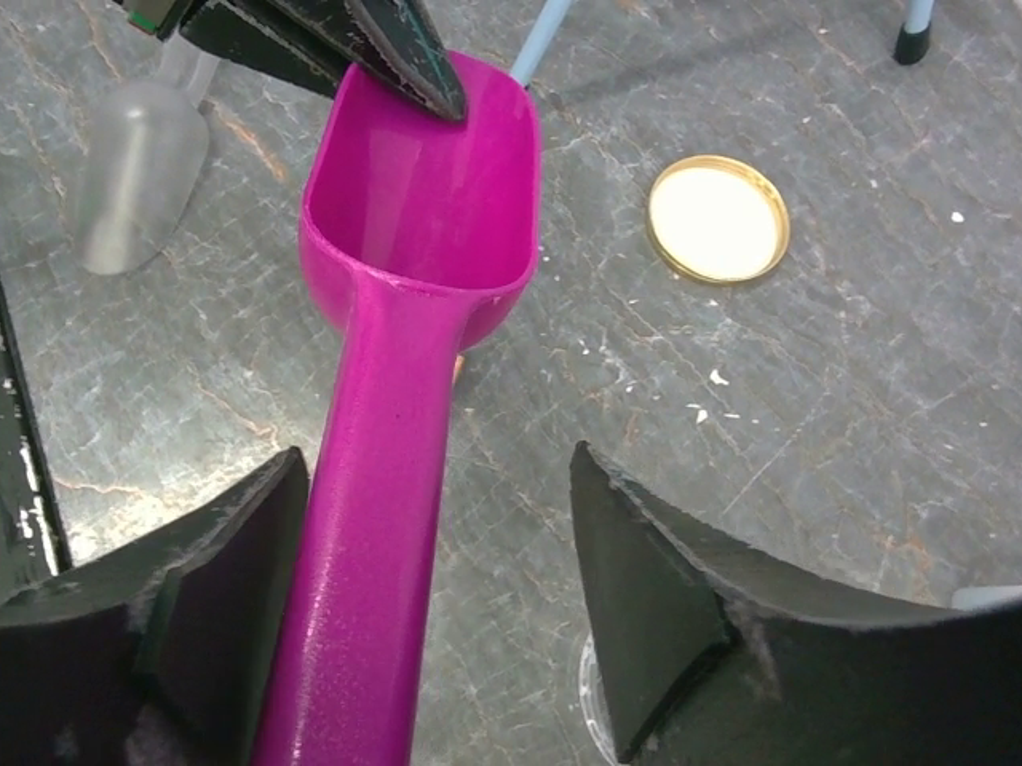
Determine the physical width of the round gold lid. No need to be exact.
9 cm.
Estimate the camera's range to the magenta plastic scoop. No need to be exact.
21 cm.
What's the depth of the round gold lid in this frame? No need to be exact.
42 cm.
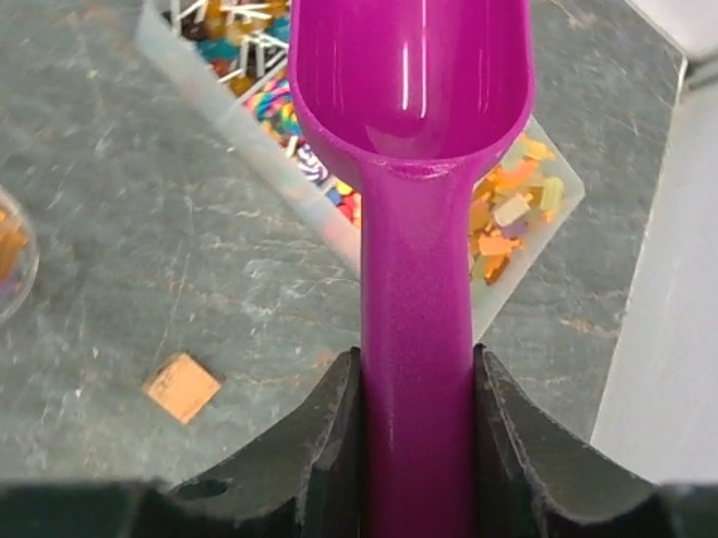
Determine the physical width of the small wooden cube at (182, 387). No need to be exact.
3 cm.
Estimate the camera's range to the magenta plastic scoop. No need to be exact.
17 cm.
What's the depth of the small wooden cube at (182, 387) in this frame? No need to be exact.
37 cm.
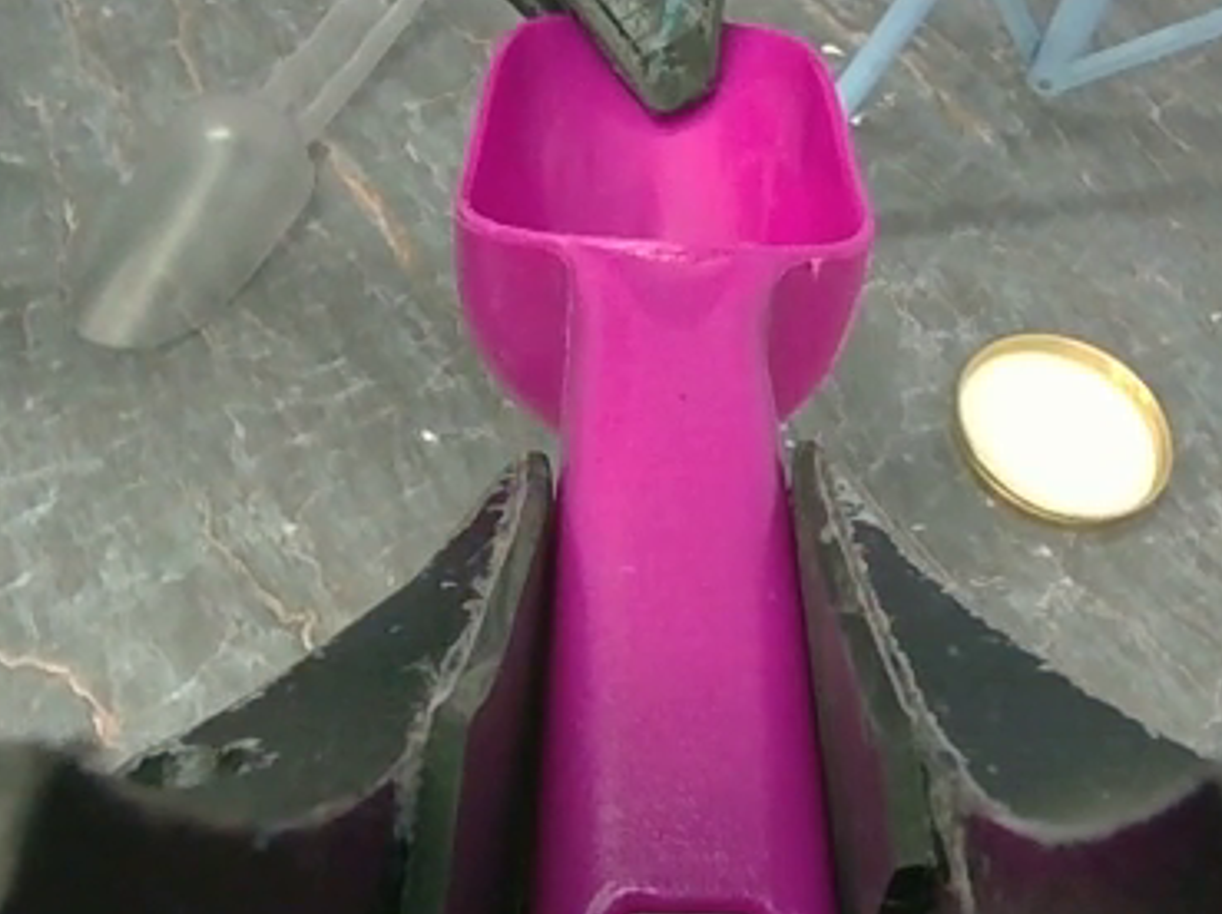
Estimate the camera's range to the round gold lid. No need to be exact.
56 cm.
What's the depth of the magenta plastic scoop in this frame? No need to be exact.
15 cm.
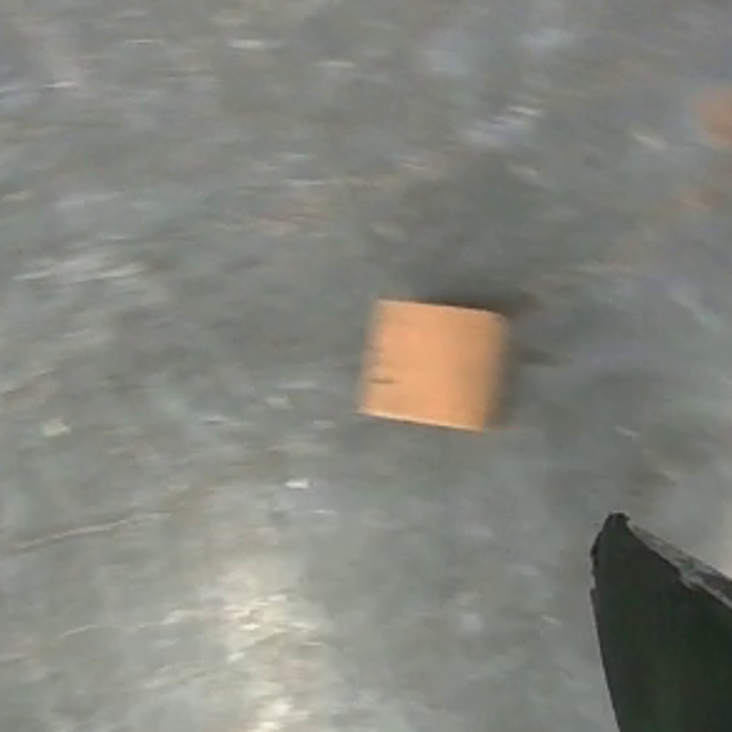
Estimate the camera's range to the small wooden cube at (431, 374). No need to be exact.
27 cm.
